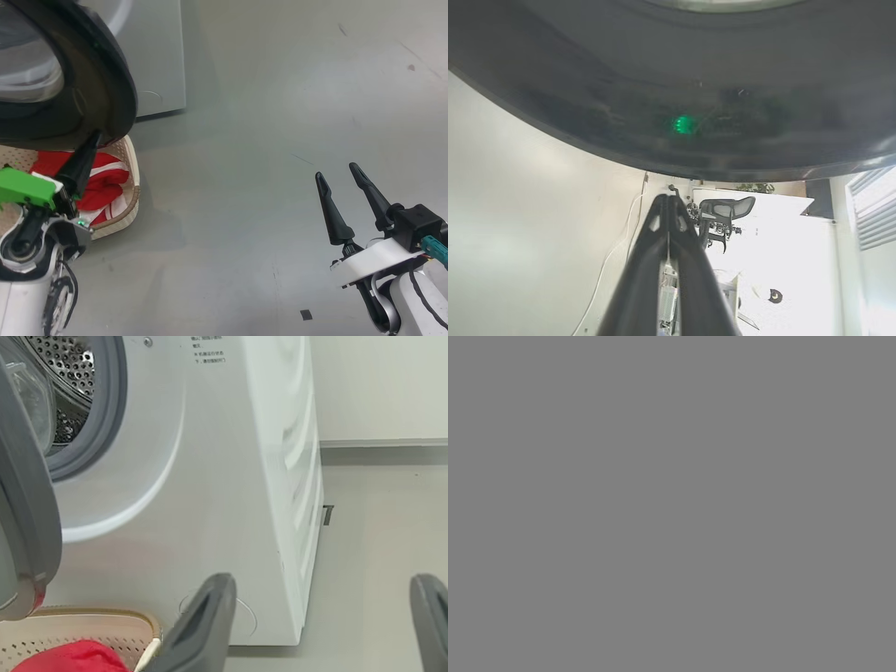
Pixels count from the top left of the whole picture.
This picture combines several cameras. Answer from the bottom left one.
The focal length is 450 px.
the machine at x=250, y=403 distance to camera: 0.428 meters
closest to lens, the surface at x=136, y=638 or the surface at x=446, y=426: the surface at x=136, y=638
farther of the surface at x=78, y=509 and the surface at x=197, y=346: the surface at x=78, y=509
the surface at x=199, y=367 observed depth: 0.419 meters
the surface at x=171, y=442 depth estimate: 0.485 meters
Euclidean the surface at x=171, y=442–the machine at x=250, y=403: 0.101 meters
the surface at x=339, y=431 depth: 1.044 meters
